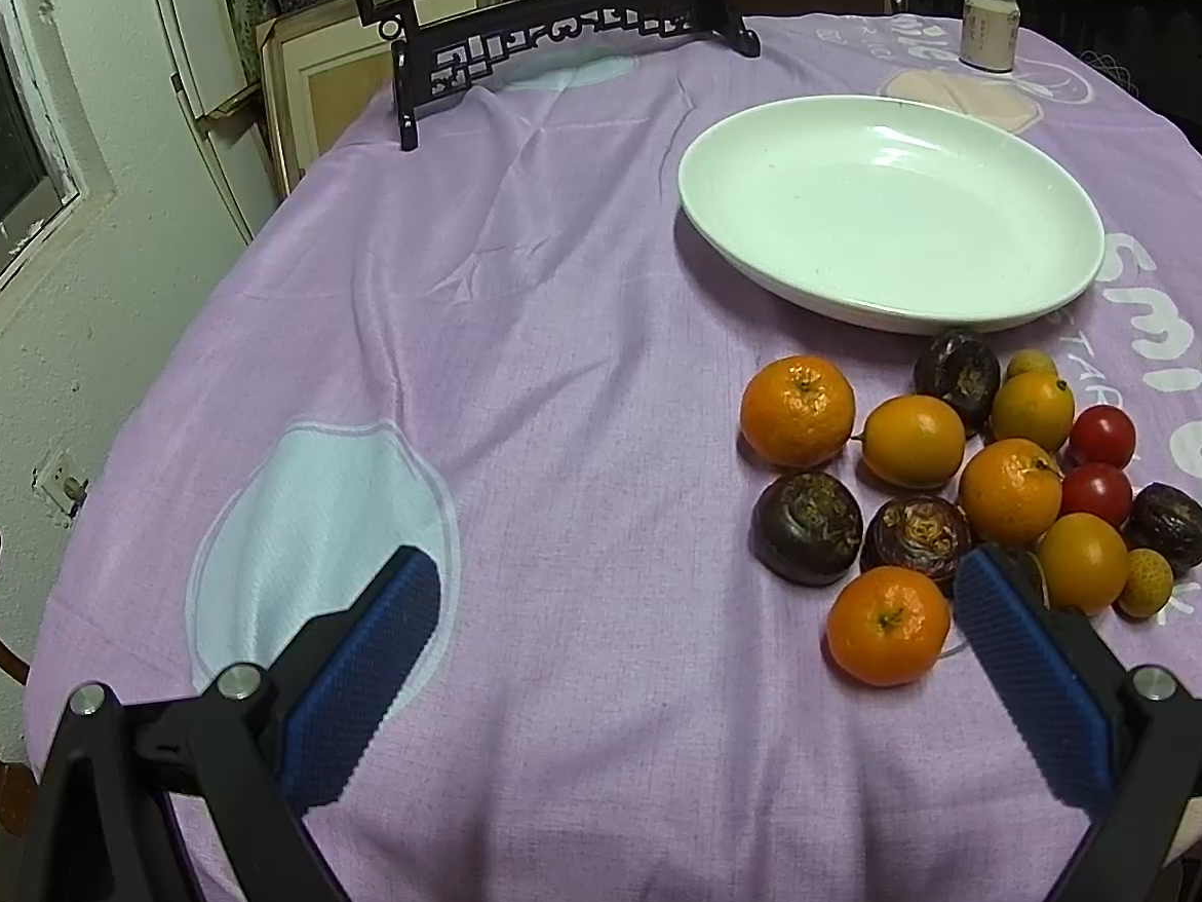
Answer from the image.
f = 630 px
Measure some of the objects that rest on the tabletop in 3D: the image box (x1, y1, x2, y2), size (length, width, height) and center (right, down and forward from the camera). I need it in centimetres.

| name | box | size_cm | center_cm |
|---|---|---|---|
| red cherry tomato | [1070, 405, 1136, 468] | [3.2, 2.0, 2.2] | [20.0, 0.4, 19.8] |

